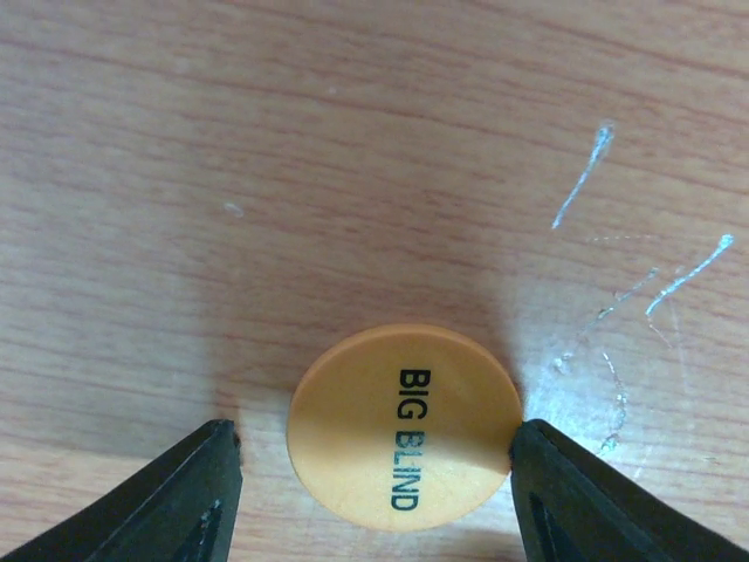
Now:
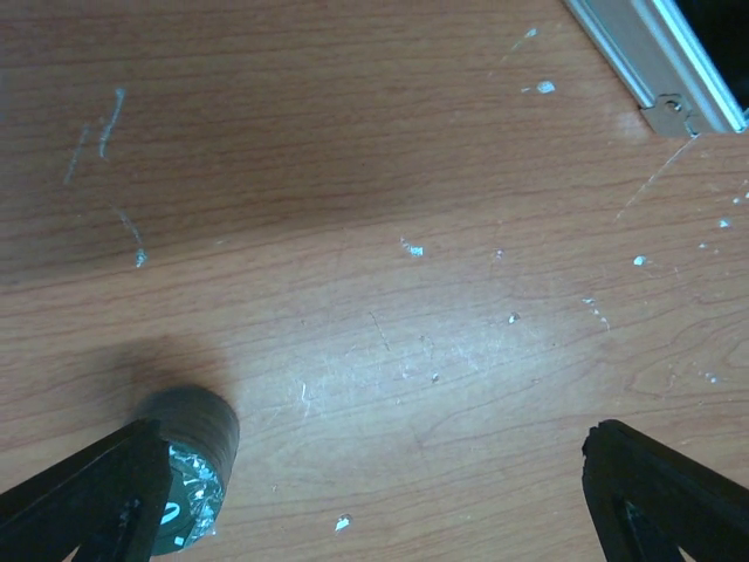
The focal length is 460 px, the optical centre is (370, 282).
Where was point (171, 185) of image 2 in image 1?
[703, 376]
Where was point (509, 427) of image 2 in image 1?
out of view
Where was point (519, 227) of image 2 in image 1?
out of view
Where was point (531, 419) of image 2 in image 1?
out of view
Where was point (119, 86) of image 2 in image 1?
[732, 231]
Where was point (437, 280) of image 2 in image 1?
out of view
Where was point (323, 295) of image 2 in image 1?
out of view
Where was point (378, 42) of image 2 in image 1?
out of view
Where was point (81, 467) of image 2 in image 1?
on the gripper
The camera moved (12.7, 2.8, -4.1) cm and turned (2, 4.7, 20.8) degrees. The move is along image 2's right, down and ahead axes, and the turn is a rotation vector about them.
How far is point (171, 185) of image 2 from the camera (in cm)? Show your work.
Same point in image 1: (703, 376)
Lens distortion: small
Without the rotation = (703, 376) rotated by (-2, -4.7, -20.8) degrees = (664, 275)
Disparity in x = 664 - 171 = 493 px
Pixels from centre = 664 - 370 = 294 px
Depth = (focal length * move right - pixels from centre * move ahead) / disparity = (460 * 12.7 - 294 * (-4.1)) / 493 = (5842 - (-1205.4)) / 493 = 7047.4 / 493 = 14.3 cm
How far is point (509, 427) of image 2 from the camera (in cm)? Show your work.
Same point in image 1: out of view, so can't triangulate
Estimated depth: about 19.0 cm
